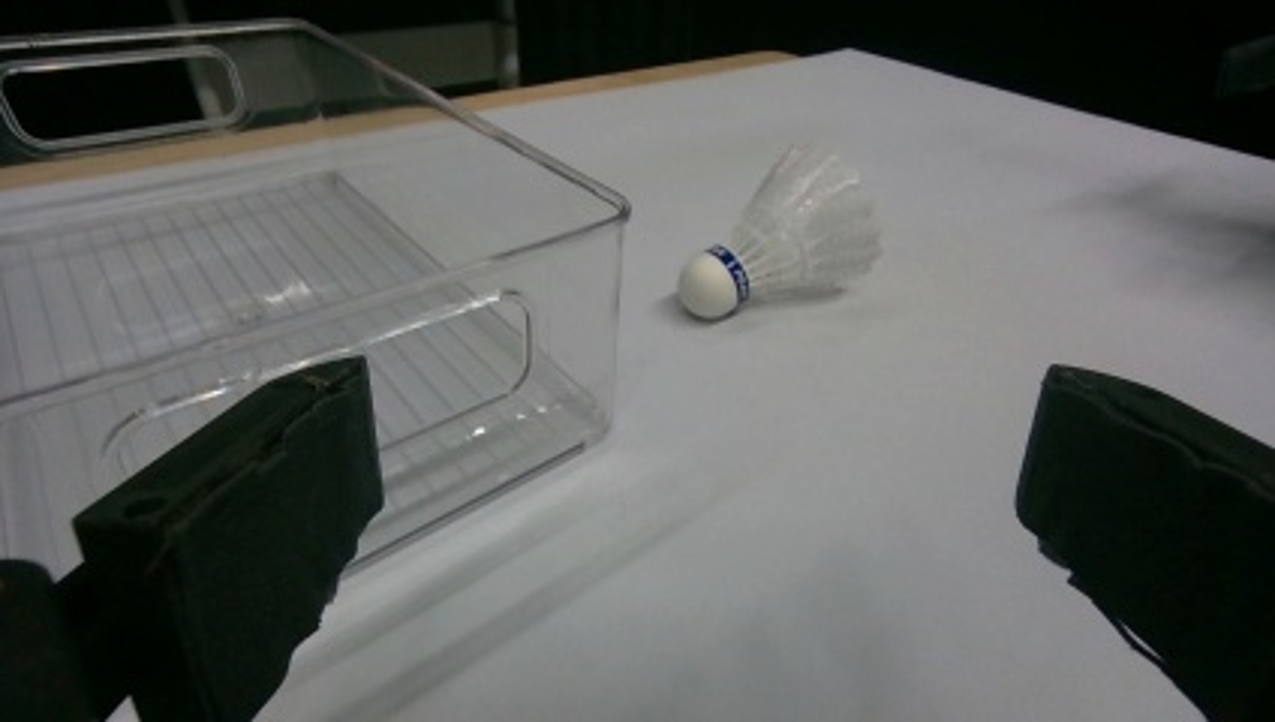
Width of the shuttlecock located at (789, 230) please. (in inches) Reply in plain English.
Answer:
My estimate is 2.6 inches.
